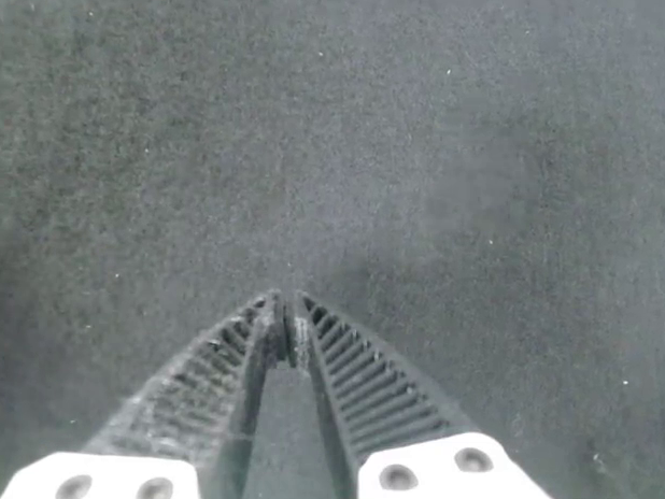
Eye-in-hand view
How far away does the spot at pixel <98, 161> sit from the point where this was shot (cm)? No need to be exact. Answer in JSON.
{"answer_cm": 16}
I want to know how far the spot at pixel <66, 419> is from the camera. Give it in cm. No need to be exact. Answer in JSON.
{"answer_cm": 14}
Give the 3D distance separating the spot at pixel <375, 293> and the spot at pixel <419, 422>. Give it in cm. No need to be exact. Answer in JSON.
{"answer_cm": 9}
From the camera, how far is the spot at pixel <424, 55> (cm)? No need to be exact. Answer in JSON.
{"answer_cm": 20}
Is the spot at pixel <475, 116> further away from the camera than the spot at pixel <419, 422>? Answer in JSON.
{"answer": true}
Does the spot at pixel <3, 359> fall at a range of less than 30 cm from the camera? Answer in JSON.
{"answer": true}
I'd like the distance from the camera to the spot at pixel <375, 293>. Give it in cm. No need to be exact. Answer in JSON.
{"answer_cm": 17}
